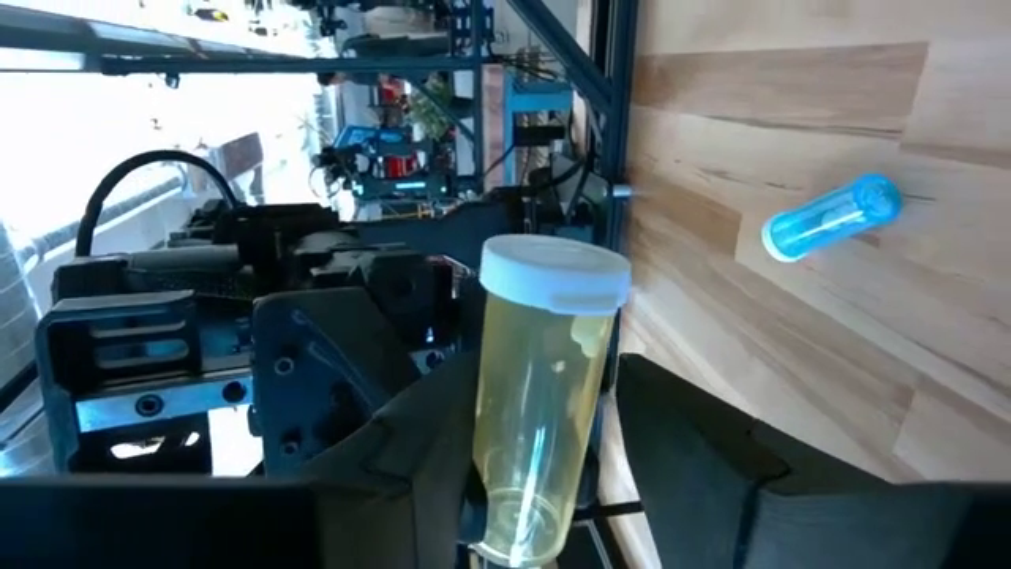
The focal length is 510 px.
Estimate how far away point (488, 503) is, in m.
0.106
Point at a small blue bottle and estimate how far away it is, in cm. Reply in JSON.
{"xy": [861, 206], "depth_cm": 22.8}
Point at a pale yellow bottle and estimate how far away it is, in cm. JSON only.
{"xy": [556, 278], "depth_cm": 9.1}
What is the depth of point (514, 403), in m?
0.099
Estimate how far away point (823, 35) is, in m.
0.262
